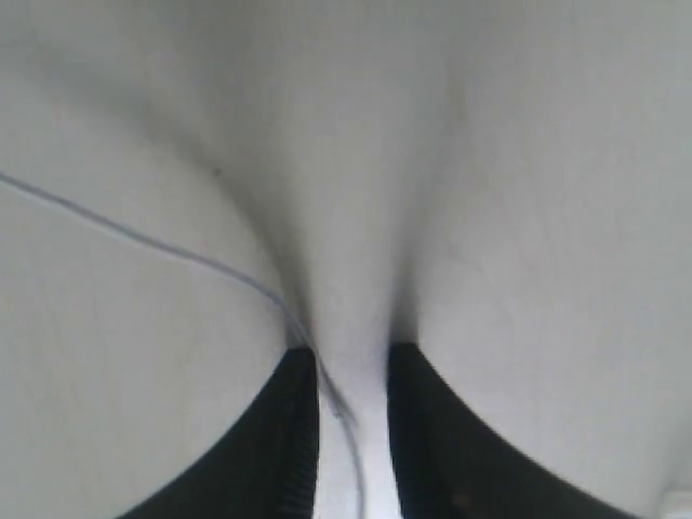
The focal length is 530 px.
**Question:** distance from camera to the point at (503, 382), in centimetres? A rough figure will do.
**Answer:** 12

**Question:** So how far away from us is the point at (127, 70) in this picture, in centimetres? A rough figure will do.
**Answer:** 9

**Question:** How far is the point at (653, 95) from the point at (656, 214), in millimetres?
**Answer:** 23

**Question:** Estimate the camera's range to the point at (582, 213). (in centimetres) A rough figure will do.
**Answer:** 10

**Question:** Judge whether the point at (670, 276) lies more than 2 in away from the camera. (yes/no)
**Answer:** yes

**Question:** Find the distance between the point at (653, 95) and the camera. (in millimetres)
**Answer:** 94

